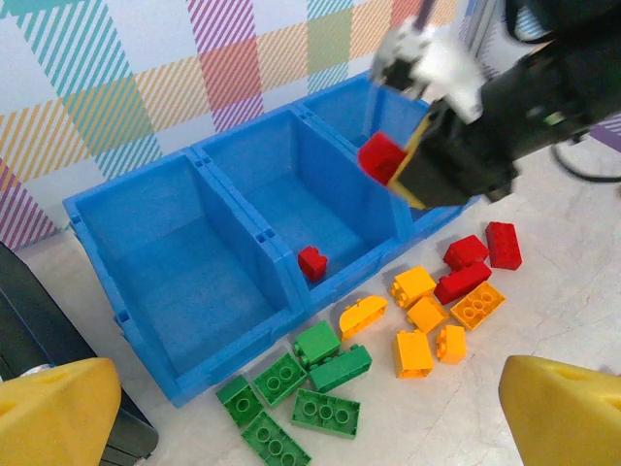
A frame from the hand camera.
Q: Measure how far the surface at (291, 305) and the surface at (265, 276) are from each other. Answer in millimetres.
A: 48
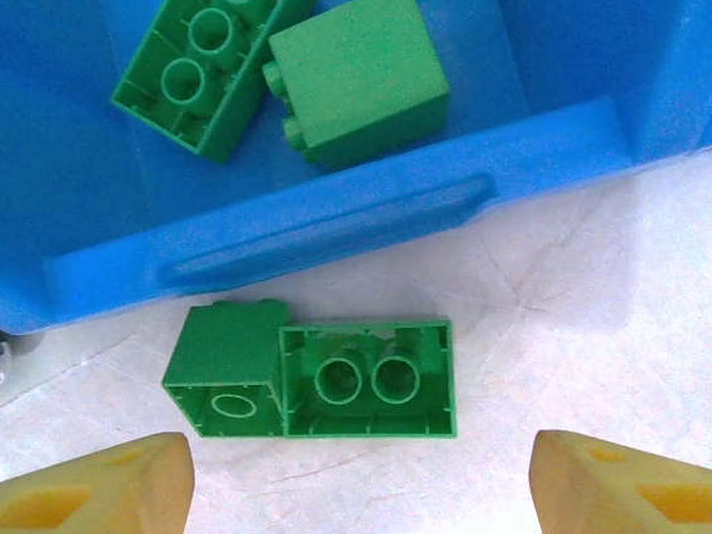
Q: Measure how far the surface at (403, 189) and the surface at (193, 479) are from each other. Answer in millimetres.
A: 70
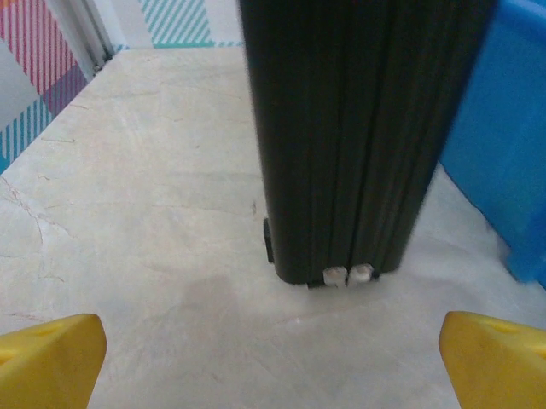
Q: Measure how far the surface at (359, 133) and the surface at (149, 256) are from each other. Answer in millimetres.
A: 161
